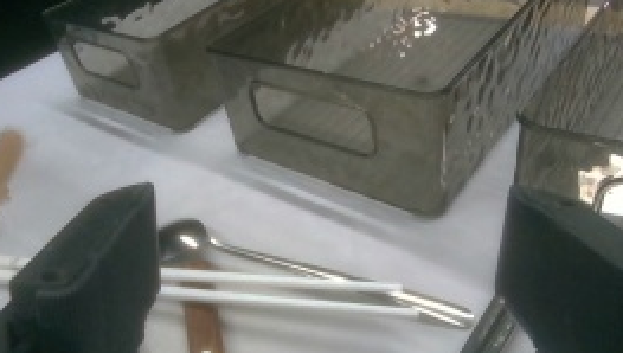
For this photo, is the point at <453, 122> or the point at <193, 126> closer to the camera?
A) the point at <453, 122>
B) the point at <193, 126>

A) the point at <453, 122>

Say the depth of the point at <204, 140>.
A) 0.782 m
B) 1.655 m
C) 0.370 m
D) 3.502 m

C) 0.370 m

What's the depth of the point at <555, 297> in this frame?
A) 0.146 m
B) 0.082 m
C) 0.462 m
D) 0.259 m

B) 0.082 m

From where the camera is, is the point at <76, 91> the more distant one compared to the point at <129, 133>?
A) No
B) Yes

B) Yes

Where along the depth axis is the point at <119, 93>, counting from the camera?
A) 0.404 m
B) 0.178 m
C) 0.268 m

A) 0.404 m

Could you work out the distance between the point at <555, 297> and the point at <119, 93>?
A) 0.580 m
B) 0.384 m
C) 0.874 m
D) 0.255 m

B) 0.384 m

